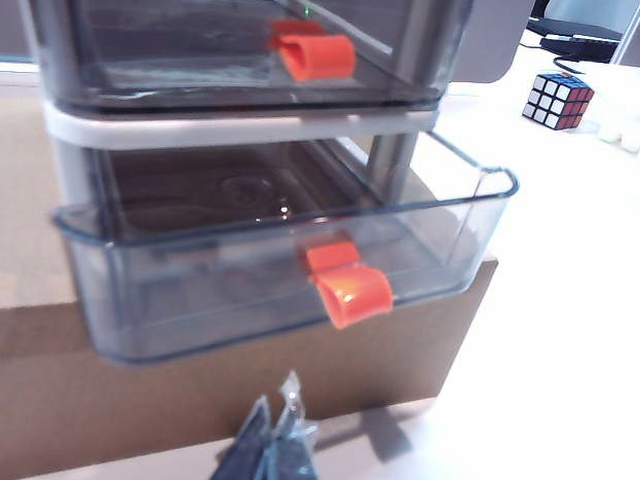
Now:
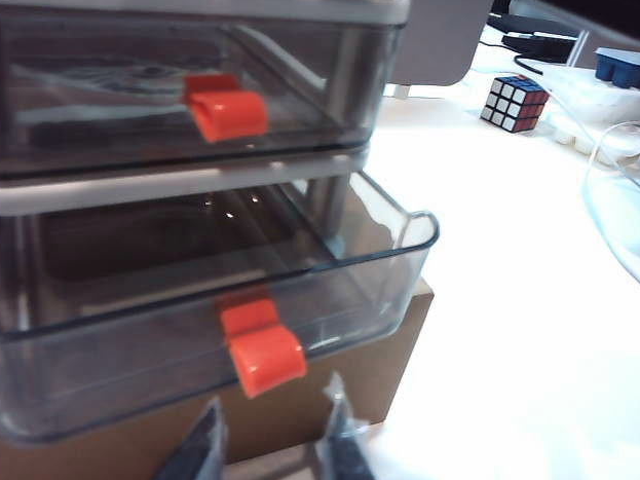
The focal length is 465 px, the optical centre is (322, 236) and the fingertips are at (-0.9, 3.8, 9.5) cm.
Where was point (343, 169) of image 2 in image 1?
[414, 127]
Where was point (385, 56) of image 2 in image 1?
[460, 13]
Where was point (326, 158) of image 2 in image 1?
[398, 114]
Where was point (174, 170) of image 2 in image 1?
[257, 116]
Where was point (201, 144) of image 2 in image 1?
[286, 90]
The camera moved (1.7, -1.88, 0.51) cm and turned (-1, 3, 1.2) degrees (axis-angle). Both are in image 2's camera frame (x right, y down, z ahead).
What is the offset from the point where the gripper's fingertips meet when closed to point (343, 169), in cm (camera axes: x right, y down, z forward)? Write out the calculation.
Match in image 1: (414, 127)
Lens distortion: small
With the camera's turn undone = (414, 127) rotated by (1, -3, -1.2) degrees = (387, 118)
Shift in y = 118 − 169 = -51 px
Pixels from centre = 118 − 236 = -118 px
Depth = (focal length × move down − pixels from centre × move ahead) ÷ shift = (465 × (-1.88) − (-118) × 0.51) ÷ (-51) = (-874.2 − (-60.18)) ÷ (-51) = -814.02 ÷ (-51) = 16.0 cm
Right of the camera = (x − centre x) × depth ÷ focal length = (343 − 322) × 16.0 ÷ 465 = 0.7 cm
Down from the camera = (y − centre y) × depth ÷ focal length = (169 − 236) × 16.0 ÷ 465 = -2.3 cm
Offset = (right, down, depth) − fingertips = (0.7, -2.3, 16.0) − (-0.9, 3.8, 9.5) = (1.6, -6.1, 6.5) cm
Between the fingers? no
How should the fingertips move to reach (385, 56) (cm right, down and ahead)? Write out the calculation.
Match in image 1: (460, 13)
Lens distortion: small
With the camera's turn undone = (460, 13) rotated by (1, -3, -1.2) degrees = (430, 4)
Shift in y = 4 − 56 = -52 px
Pixels from centre = 4 − 236 = -232 px
Depth = (focal length × move down − pixels from centre × move ahead) ÷ shift = (465 × (-1.88) − (-232) × 0.51) ÷ (-52) = (-874.2 − (-118.32)) ÷ (-52) = -755.88 ÷ (-52) = 14.5 cm
Right of the camera = (x − centre x) × depth ÷ focal length = (385 − 322) × 14.5 ÷ 465 = 2.0 cm
Down from the camera = (y − centre y) × depth ÷ focal length = (56 − 236) × 14.5 ÷ 465 = -5.6 cm
Offset = (right, down, depth) − fingertips = (2.0, -5.6, 14.5) − (-0.9, 3.8, 9.5) = (2.9, -9.4, 5.0) cm
Between the fingers? no
